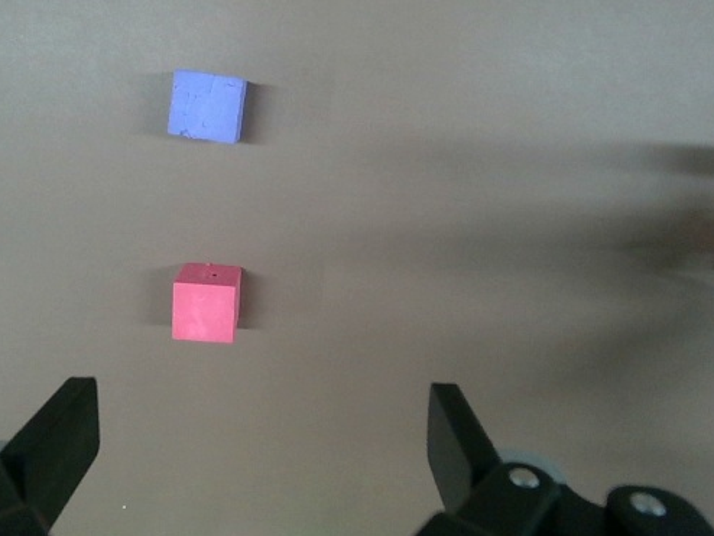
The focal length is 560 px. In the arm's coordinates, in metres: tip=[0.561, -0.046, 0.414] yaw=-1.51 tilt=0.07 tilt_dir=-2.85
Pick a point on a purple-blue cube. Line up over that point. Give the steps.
Purple-blue cube: pixel (208, 106)
Going straight down, the gripper lands at: (282, 199)
Gap right in the picture: about -0.063 m
Gap up in the picture: about 0.095 m
Picture right, in the arm's axes = (cos(yaw), sin(yaw)) = (cos(-1.51), sin(-1.51)) = (0.061, -0.998)
Picture up, in the arm's axes = (-sin(yaw), cos(yaw)) = (0.998, 0.061)
Move = gap right * picture right + gap up * picture up = -0.063 * (0.061, -0.998) + 0.095 * (0.998, 0.061) = (0.091, 0.069) m
Target = tip + move = (0.561, -0.046) + (0.091, 0.069) = (0.652, 0.023) m
Distance to move = sqrt(0.091^2 + 0.069^2) = 0.114 m
Lined up already (within 0.02 m)? 0.114 >= 0.02, so no
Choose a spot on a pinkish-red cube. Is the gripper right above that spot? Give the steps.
Pinkish-red cube: pixel (207, 302)
Going straight down, the gripper lands at: (282, 199)
Gap right in the picture: about -0.075 m
Gap up in the picture: about -0.092 m
Picture right, in the arm's axes = (cos(yaw), sin(yaw)) = (cos(-1.51), sin(-1.51)) = (0.061, -0.998)
Picture up, in the arm's axes = (-sin(yaw), cos(yaw)) = (0.998, 0.061)
Move = gap right * picture right + gap up * picture up = -0.075 * (0.061, -0.998) + (-0.092) * (0.998, 0.061) = (-0.096, 0.069) m
Target = tip + move = (0.561, -0.046) + (-0.096, 0.069) = (0.465, 0.023) m
Distance to move = sqrt((-0.096)^2 + 0.069^2) = 0.118 m
Lined up (within 0.02 m)? 0.118 >= 0.02, so no
